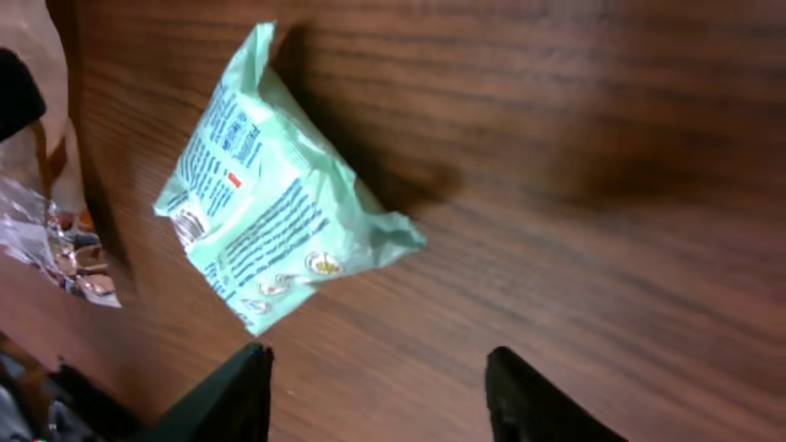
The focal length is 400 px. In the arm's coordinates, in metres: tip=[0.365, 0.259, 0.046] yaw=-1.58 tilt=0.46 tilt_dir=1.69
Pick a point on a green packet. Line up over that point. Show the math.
Green packet: pixel (285, 227)
Going straight down, the gripper lands at: (456, 259)
Error right in the image ≈ -0.047 m
Error up in the image ≈ 0.015 m
Image right, in the arm's axes = (cos(yaw), sin(yaw)) = (cos(-1.58), sin(-1.58)) = (-0.009, -1.000)
Image up, in the arm's axes = (-sin(yaw), cos(yaw)) = (1.000, -0.009)
Move = error right * image right + error up * image up = -0.047 * (-0.009, -1.000) + 0.015 * (1.000, -0.009) = (0.015, 0.047) m
Goal = tip + move = (0.365, 0.259) + (0.015, 0.047) = (0.380, 0.306) m
Distance to move = sqrt(0.015^2 + 0.047^2) = 0.049 m
Lined up before moving (within 0.02 m)? 0.049 >= 0.02, so no
